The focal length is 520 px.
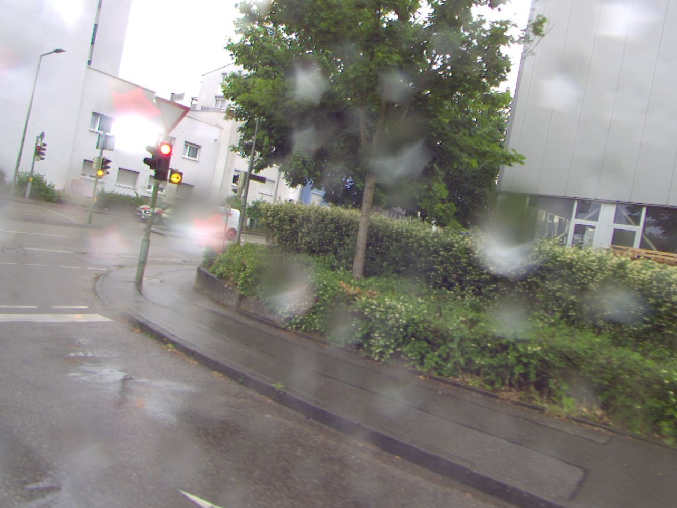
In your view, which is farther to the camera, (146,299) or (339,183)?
(339,183)

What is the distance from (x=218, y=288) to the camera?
10491 millimetres

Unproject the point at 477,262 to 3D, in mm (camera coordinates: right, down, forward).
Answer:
(2158, 124, 8005)

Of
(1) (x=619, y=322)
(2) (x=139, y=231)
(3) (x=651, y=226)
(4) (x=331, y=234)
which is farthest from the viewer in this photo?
(2) (x=139, y=231)

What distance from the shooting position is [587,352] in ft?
18.4

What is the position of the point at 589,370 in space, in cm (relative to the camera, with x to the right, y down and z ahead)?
(274, 121, 560)

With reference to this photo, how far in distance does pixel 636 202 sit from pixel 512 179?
422 centimetres

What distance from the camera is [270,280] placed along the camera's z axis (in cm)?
897

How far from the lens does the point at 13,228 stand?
19383 millimetres

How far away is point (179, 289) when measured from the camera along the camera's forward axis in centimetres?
1165

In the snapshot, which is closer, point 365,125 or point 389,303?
point 389,303

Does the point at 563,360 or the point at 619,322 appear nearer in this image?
the point at 563,360

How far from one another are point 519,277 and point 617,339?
60.7 inches

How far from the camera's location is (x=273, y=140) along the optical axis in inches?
720

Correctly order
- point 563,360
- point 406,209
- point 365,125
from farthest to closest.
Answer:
point 406,209 > point 365,125 > point 563,360

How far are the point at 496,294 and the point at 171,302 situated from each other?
19.2 ft

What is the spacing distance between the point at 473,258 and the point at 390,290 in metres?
1.38

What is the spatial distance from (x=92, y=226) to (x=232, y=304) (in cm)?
1743

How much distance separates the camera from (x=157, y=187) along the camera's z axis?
4224cm

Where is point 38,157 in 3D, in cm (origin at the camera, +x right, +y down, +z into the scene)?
(-1764, -549, 3130)

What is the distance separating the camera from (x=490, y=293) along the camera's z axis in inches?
305

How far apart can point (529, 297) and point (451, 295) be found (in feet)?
3.82

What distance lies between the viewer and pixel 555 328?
6581mm
